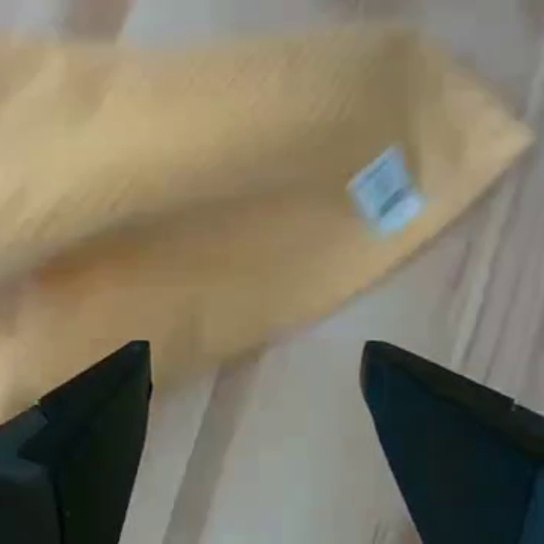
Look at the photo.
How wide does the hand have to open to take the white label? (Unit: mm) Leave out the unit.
27
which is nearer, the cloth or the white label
cloth
